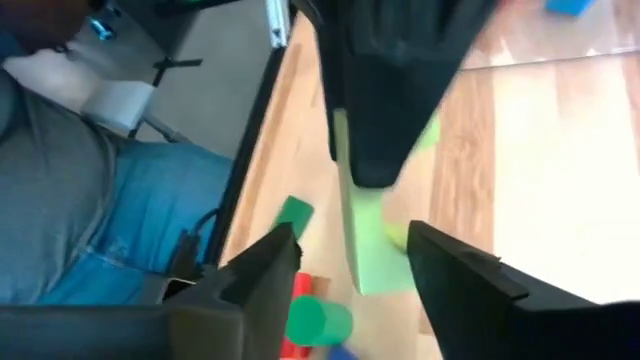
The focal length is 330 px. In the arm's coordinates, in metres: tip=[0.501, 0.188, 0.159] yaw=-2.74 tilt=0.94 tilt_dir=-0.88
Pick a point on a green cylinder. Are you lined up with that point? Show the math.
Green cylinder: pixel (321, 319)
Where the gripper would land, going straight down: (377, 259)
Gap right in the image ≈ -0.051 m
Gap up in the image ≈ -0.012 m
Image right, in the arm's axes = (cos(yaw), sin(yaw)) = (cos(-2.74), sin(-2.74)) = (-0.920, -0.391)
Image up, in the arm's axes = (-sin(yaw), cos(yaw)) = (0.391, -0.920)
Move = gap right × image right + gap up × image up = -0.051 × (-0.920, -0.391) + (-0.012) × (0.391, -0.920) = (0.042, 0.031) m
Goal = tip + move = (0.501, 0.188) + (0.042, 0.031) = (0.543, 0.219) m
Distance to move = √(0.042² + 0.031²) = 0.052 m
Lined up (within 0.02 m)? 0.052 ≥ 0.02, so no
